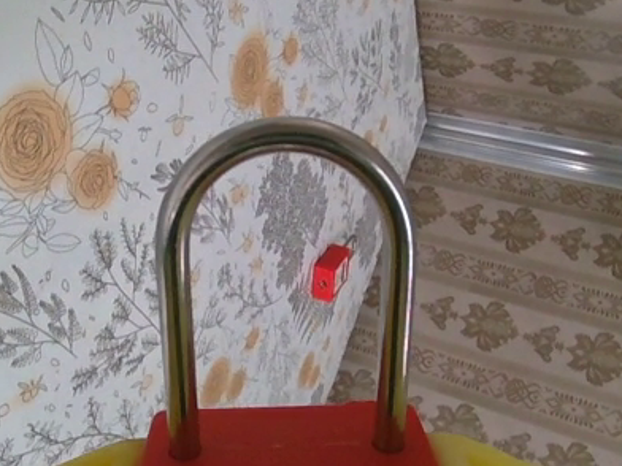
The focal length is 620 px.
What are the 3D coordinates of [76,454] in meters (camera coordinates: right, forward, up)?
(-0.120, 0.307, -0.113)

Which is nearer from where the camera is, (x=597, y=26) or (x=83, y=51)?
(x=83, y=51)

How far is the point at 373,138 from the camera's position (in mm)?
661

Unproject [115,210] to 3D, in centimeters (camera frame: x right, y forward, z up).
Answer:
(-9.3, 28.9, 1.1)

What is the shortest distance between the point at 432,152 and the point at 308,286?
425 mm

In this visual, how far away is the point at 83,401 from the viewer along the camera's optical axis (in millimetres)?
301

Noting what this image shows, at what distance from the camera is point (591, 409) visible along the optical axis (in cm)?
75.2

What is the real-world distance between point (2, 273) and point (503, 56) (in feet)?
2.179

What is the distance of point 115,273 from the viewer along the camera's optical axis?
0.301 m

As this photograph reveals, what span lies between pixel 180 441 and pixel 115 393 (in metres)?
0.267

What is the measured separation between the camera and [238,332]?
458mm

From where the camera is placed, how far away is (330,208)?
588 millimetres

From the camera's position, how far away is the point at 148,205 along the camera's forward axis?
31.3cm

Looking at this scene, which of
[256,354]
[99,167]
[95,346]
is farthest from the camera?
[256,354]

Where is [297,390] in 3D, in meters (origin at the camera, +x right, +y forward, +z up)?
(-0.015, 0.639, -0.164)

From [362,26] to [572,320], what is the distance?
482 millimetres

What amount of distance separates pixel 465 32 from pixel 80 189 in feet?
1.935

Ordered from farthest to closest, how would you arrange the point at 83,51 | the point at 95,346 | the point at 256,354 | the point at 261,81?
the point at 256,354, the point at 261,81, the point at 95,346, the point at 83,51

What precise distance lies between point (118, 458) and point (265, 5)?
13.25 inches

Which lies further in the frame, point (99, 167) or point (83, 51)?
point (99, 167)

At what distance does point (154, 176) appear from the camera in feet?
1.021

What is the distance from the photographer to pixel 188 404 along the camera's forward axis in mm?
81

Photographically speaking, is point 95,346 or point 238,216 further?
point 238,216
